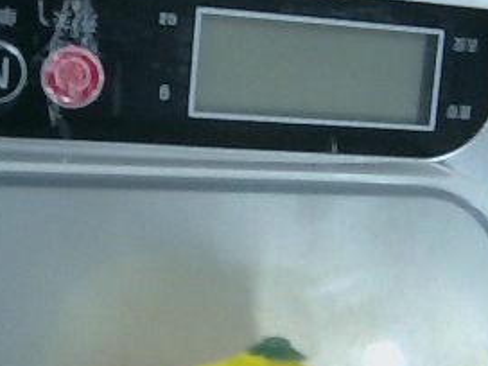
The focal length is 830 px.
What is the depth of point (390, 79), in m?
0.187
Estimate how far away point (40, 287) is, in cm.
17.6
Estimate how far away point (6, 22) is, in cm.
16.4
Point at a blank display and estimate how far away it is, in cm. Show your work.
Position in the image: (320, 69)
Edges: (310, 124), (320, 19)
Span in pixels = √((320 - 310)² + (124 - 19)²) = 105 px
True span ≈ 2.3 cm
Distance from the camera = focal length · true span / span in pixels = 830 · 2.3 / 105 = 18.2 cm
